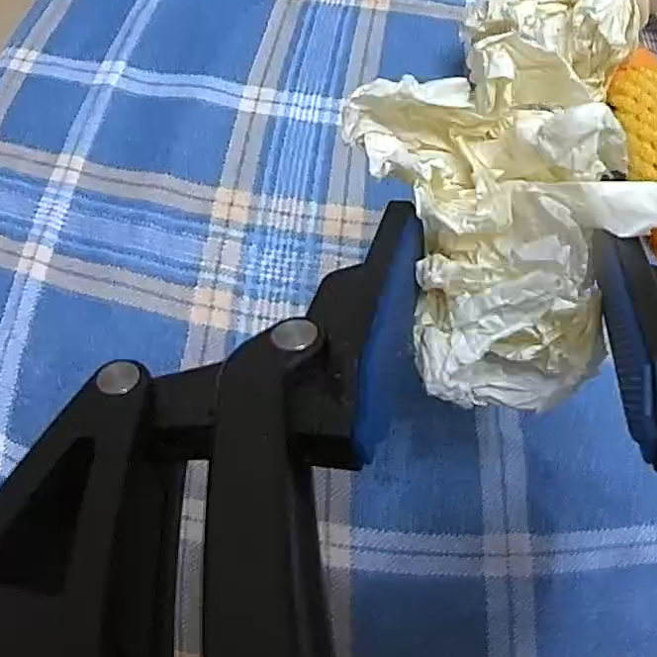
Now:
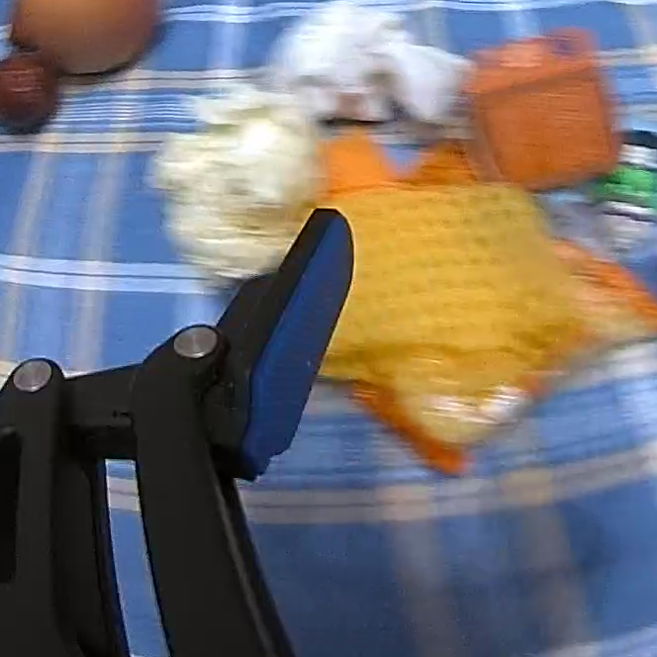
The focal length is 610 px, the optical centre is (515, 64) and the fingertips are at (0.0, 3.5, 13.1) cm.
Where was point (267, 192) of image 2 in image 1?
[617, 39]
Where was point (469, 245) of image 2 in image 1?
out of view
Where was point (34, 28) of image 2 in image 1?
out of view
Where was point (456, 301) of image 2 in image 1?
out of view
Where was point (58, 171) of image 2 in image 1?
[305, 16]
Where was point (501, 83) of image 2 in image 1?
out of view
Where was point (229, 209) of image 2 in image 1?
[570, 51]
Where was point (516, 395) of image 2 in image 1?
out of view
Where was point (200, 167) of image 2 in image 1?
[532, 13]
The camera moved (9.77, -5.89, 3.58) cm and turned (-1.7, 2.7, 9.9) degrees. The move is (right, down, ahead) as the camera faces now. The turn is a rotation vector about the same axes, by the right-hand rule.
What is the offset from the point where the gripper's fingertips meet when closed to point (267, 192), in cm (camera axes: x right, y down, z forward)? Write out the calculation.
Same point in image 1: (617, 39)
Lens distortion: significant, but it mostly cancels in the depth
With the camera's turn undone = (617, 39) rotated by (1.7, -2.7, -9.9) degrees = (581, 7)
Shift in x = 581 − 267 = 314 px
Pixels from centre = 581 − 515 = 66 px
Depth = (focal length × move right − pixels from centre × move ahead) / shift = (610 × 9.77 − 66 × 3.58) / 314 = (5959.7 − 236.28) / 314 = 5723.42 / 314 = 18.2 cm
Right of the camera ≈ -8.0 cm
Down from the camera ≈ 4.1 cm
Offset = (right, down, depth) − fingertips = (-8.0, 4.1, 18.2) − (0.0, 3.5, 13.1) = (-8.0, 0.6, 5.1) cm
Between the fingers? no
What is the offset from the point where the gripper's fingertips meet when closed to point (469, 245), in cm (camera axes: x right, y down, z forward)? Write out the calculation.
Same point in image 1: out of view, so can't triangulate
Estimated depth ≈ 18.3 cm
Right of the camera ≈ -1.4 cm
Down from the camera ≈ 5.6 cm
Offset = (right, down, depth) − fingertips = (-1.4, 5.6, 18.3) − (0.0, 3.5, 13.1) = (-1.4, 2.1, 5.2) cm
Between the fingers? no
